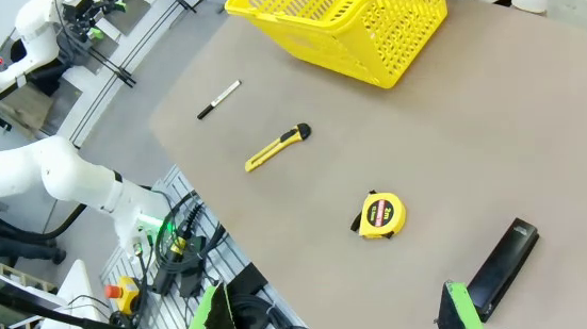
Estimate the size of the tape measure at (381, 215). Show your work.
Physical span ≈ 6.6 cm
Opposite edges: (370, 238), (394, 193)
Span in pixels = √((394 − 370)² + (238 − 193)²) = 51 px
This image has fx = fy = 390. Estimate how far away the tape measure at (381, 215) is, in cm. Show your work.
Distance = focal length × physical span ÷ span in pixels = 390 × 6.6 ÷ 51 = 50.5 cm
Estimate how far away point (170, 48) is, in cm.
374.3
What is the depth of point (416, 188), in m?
0.52
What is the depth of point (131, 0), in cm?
368.3
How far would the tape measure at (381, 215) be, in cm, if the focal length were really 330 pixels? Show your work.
Distance = focal length × physical span ÷ span in pixels = 330 × 6.6 ÷ 51 = 42.7 cm
